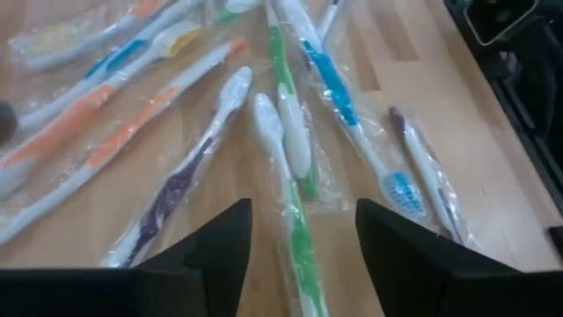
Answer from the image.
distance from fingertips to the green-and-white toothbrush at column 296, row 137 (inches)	2.5
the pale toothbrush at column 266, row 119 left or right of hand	left
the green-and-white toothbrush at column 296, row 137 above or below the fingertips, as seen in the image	above
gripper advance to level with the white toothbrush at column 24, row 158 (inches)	1.0
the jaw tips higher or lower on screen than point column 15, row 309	higher
